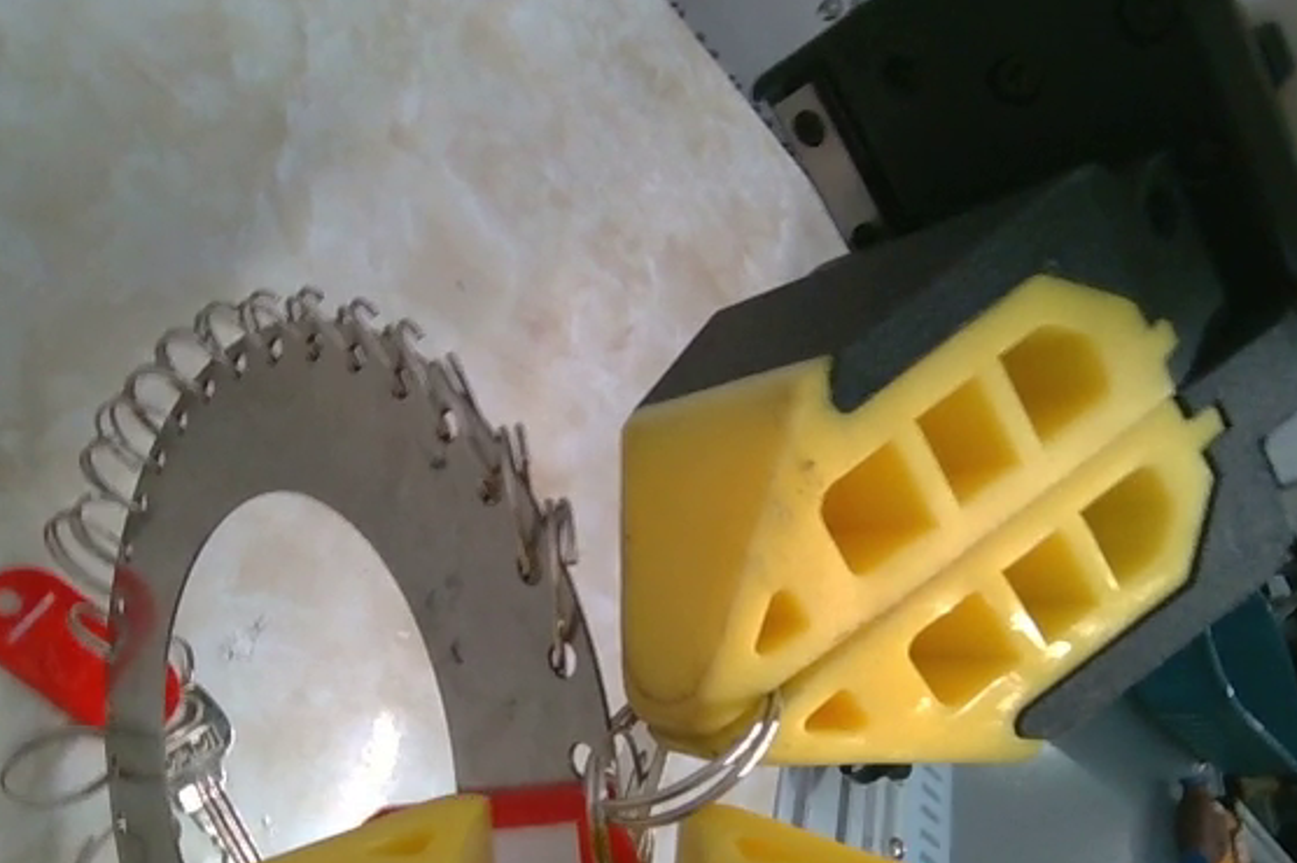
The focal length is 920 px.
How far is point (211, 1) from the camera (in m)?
0.285
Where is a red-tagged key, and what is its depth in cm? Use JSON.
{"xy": [22, 605], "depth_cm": 19.9}
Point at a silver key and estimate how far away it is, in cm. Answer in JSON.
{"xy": [199, 735], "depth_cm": 21.2}
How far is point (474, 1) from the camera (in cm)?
38.2
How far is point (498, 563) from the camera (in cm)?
10.6
